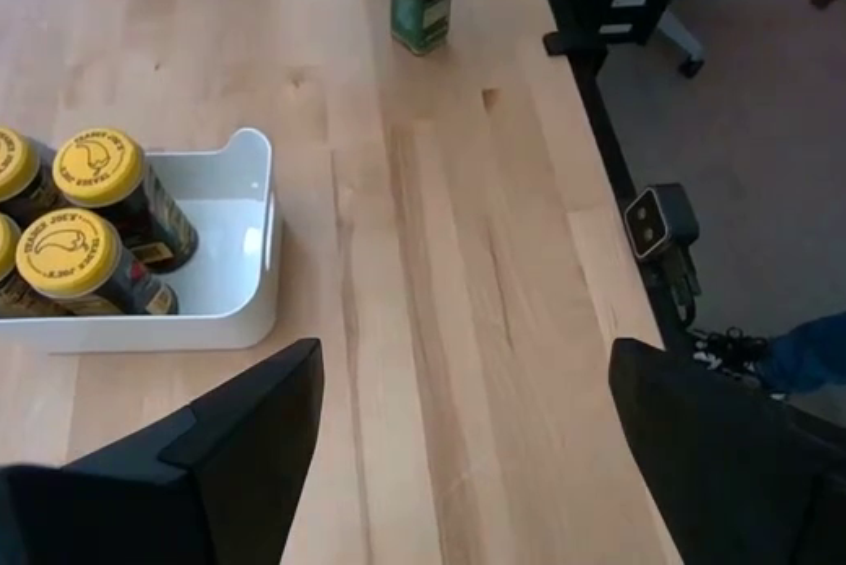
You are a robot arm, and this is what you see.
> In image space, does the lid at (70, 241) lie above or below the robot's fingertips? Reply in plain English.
In the picture, the lid at (70, 241) is above the robot's fingertips.
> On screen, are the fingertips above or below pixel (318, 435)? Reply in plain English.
In the image, the fingertips are above pixel (318, 435).
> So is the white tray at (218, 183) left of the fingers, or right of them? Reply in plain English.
Compared with the jaws, the white tray is off to the left.
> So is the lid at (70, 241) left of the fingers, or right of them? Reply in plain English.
Compared with the jaws, the lid at (70, 241) is off to the left.
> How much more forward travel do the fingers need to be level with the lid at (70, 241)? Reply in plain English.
To be level with the lid at (70, 241), the gripper must still advance 6.9in.
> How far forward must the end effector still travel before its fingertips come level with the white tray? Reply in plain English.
In the pointing direction, the distance still to close between the jaws and the white tray is 12.1in.
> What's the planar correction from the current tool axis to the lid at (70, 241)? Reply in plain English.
The in-plane displacement from the gripper axis to the lid at (70, 241) amounts to 7.8in left and 0.9in down.
